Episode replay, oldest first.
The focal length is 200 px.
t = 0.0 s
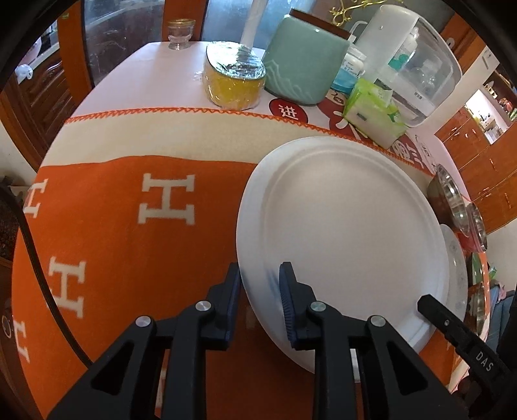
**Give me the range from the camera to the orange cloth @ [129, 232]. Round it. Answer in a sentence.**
That's 12 cm.

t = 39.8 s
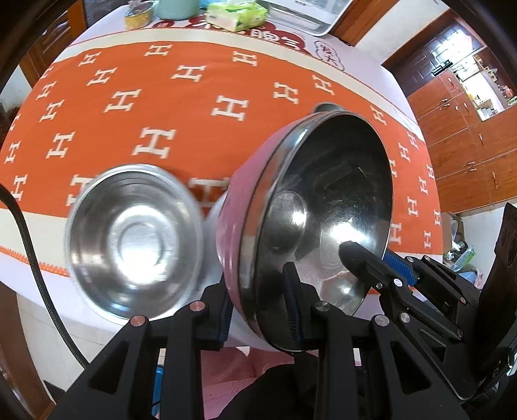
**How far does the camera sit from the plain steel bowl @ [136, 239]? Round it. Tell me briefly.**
Depth: 19 cm.

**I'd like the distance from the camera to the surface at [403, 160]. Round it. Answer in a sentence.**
The depth is 38 cm.

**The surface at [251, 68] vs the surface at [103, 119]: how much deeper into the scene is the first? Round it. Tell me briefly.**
By about 9 cm.

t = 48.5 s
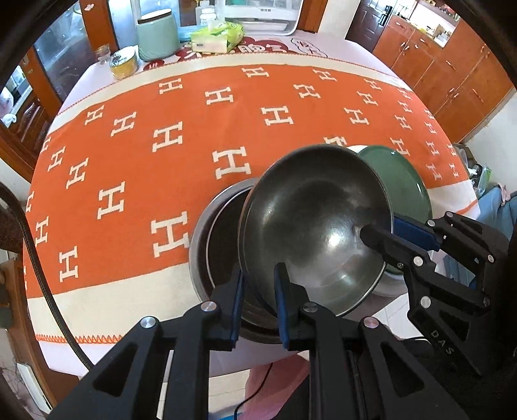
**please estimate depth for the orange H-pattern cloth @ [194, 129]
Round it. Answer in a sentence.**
I'd estimate 26 cm.

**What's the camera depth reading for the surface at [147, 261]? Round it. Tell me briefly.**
Looks like 20 cm.

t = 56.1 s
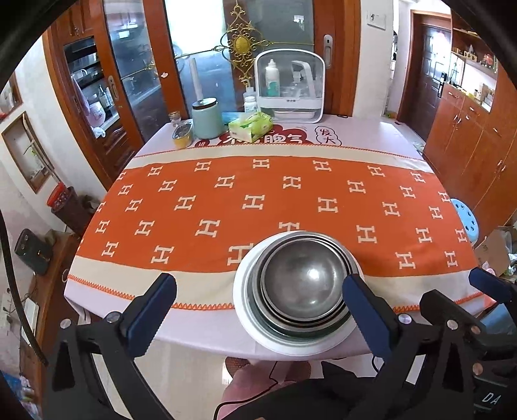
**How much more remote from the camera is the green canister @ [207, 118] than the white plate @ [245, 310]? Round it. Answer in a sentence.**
It's 32 cm deeper.

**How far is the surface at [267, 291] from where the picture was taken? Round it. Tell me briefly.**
24 cm, roughly.

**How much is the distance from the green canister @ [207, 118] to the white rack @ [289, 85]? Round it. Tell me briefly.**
Just about 33 cm.

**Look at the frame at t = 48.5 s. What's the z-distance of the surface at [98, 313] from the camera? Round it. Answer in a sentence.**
That's 16 cm.

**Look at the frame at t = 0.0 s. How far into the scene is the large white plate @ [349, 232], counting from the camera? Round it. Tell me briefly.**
About 15 cm.

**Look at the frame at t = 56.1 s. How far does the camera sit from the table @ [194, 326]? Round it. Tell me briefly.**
Close to 29 cm.

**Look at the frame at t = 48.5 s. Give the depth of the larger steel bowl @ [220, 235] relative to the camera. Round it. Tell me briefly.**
Somewhere near 16 cm.

